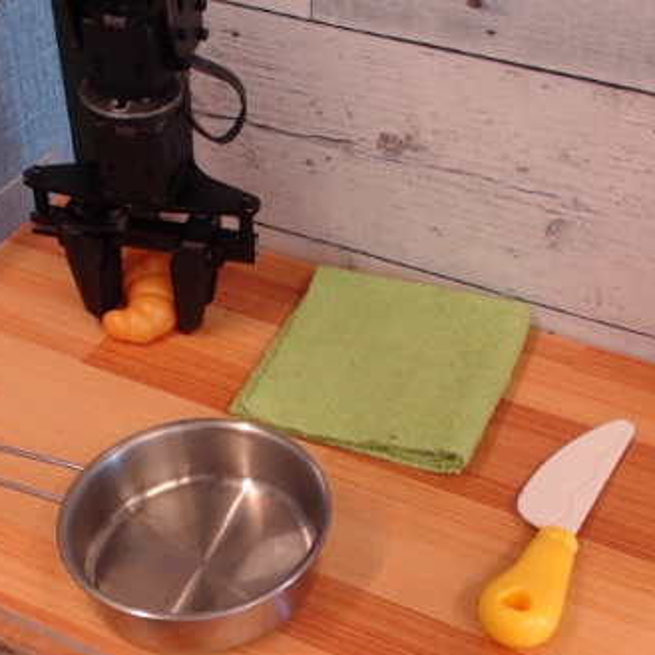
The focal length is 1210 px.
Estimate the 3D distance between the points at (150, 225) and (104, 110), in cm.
6.6
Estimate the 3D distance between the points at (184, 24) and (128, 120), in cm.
4.4
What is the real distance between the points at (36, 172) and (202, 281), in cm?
8.7
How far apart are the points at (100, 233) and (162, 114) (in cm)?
7.4
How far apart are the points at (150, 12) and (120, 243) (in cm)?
10.7
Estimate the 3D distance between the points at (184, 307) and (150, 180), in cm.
6.3
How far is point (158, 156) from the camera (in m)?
0.501
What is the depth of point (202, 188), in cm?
52.6
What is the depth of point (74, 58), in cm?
48.6
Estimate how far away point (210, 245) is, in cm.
52.8
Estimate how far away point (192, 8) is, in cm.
48.7
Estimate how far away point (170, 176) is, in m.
0.521
